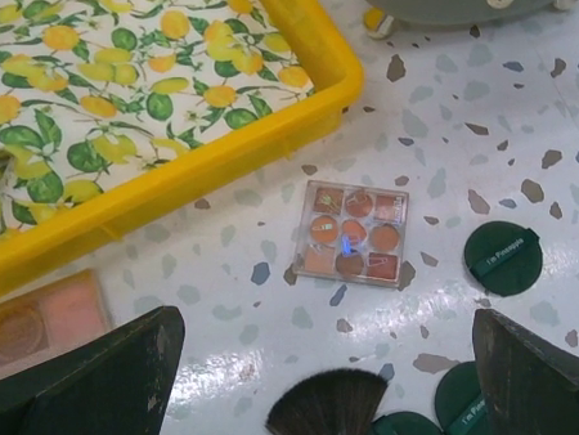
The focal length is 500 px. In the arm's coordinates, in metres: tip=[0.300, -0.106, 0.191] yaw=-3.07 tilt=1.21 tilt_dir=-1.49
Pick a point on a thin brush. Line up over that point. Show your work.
Thin brush: pixel (322, 418)
Going straight down, the gripper lands at: (343, 374)
Offset right in the picture ≈ -0.012 m
Offset up in the picture ≈ -0.025 m
Picture right, in the arm's axes = (cos(yaw), sin(yaw)) = (cos(-3.07), sin(-3.07)) = (-0.997, -0.072)
Picture up, in the arm's axes = (-sin(yaw), cos(yaw)) = (0.072, -0.997)
Move = offset right × picture right + offset up × picture up = -0.012 × (-0.997, -0.072) + (-0.025) × (0.072, -0.997) = (0.010, 0.026) m
New position = tip + move = (0.300, -0.106) + (0.010, 0.026) = (0.310, -0.080) m
Length of the move = √(0.010² + 0.026²) = 0.028 m
Lined up before the move (within 0.02 m)? 0.028 ≥ 0.02, so no
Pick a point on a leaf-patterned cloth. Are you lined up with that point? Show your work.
Leaf-patterned cloth: pixel (86, 71)
Going straight down, the gripper lands at: (343, 374)
Offset right in the picture ≈ -0.172 m
Offset up in the picture ≈ 0.192 m
Picture right, in the arm's axes = (cos(yaw), sin(yaw)) = (cos(-3.07), sin(-3.07)) = (-0.997, -0.072)
Picture up, in the arm's axes = (-sin(yaw), cos(yaw)) = (0.072, -0.997)
Move = offset right × picture right + offset up × picture up = -0.172 × (-0.997, -0.072) + 0.192 × (0.072, -0.997) = (0.185, -0.179) m
New position = tip + move = (0.300, -0.106) + (0.185, -0.179) = (0.485, -0.285) m
Length of the move = √(0.185² + (-0.179)²) = 0.257 m
Lined up (within 0.02 m)? 0.257 ≥ 0.02, so no
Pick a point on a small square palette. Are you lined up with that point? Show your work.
Small square palette: pixel (353, 225)
Going straight down, the gripper lands at: (343, 374)
Offset right in the picture ≈ 0.006 m
Offset up in the picture ≈ 0.096 m
Picture right, in the arm's axes = (cos(yaw), sin(yaw)) = (cos(-3.07), sin(-3.07)) = (-0.997, -0.072)
Picture up, in the arm's axes = (-sin(yaw), cos(yaw)) = (0.072, -0.997)
Move = offset right × picture right + offset up × picture up = 0.006 × (-0.997, -0.072) + 0.096 × (0.072, -0.997) = (0.001, -0.096) m
New position = tip + move = (0.300, -0.106) + (0.001, -0.096) = (0.301, -0.202) m
Length of the move = √(0.001² + (-0.096)²) = 0.096 m
Lined up (within 0.02 m)? 0.096 ≥ 0.02, so no
